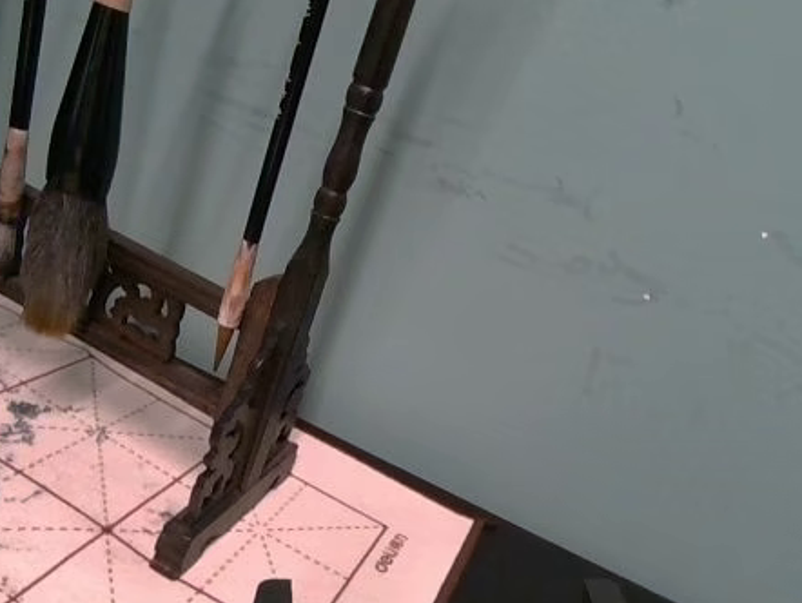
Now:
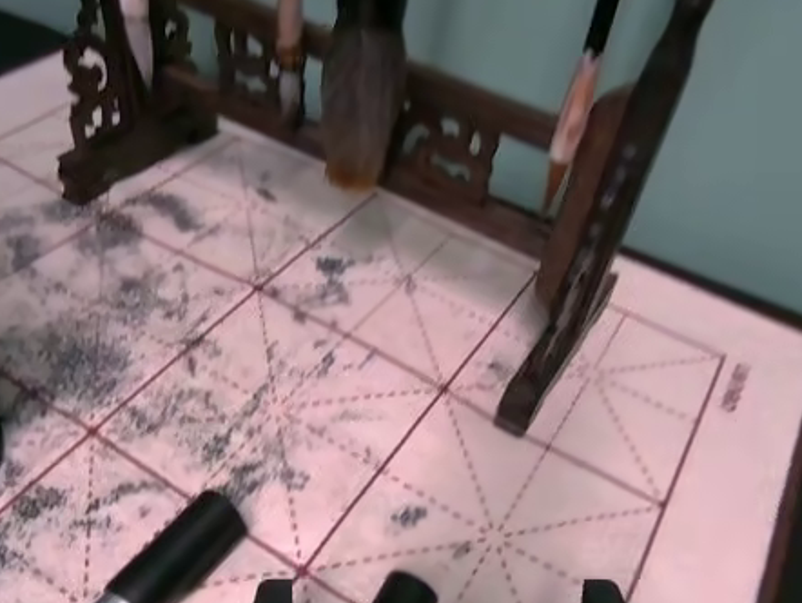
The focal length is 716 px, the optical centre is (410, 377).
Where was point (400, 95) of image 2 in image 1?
[99, 257]
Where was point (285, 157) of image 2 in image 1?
[9, 311]
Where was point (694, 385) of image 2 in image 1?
[353, 549]
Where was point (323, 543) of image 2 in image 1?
out of view
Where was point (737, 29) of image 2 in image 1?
[405, 261]
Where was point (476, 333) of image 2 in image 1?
[156, 484]
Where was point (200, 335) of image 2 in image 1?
out of view
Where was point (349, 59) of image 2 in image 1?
[50, 216]
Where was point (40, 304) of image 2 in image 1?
out of view
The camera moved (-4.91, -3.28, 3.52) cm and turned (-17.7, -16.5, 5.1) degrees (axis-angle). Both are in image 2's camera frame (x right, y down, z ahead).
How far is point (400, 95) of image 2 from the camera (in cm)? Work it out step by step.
Same point in image 1: (99, 257)
Lens distortion: small
Without the rotation = (99, 257) rotated by (17.7, 16.5, -5.1) degrees = (286, 50)
Parallax in x = 286 - 400 = -114 px
Pixels from centre = 286 - 410 = -124 px
Depth = (focal length * move right - pixels from centre * move ahead) / parallax = (716 * (-4.91) - (-124) * 3.52) / (-114) = (-3515.56 - (-436.48)) / (-114) = -3079.08 / (-114) = 27.0 cm
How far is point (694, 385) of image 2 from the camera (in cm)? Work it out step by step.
Same point in image 1: (353, 549)
Lens distortion: small
Without the rotation = (353, 549) rotated by (17.7, 16.5, -5.1) degrees = (567, 320)
Parallax in x = 567 - 694 = -127 px
Pixels from centre = 567 - 410 = 157 px
Depth = (focal length * move right - pixels from centre * move ahead) / parallax = (716 * (-4.91) - 157 * 3.52) / (-127) = (-3515.56 - 552.64) / (-127) = -4068.2 / (-127) = 32.0 cm
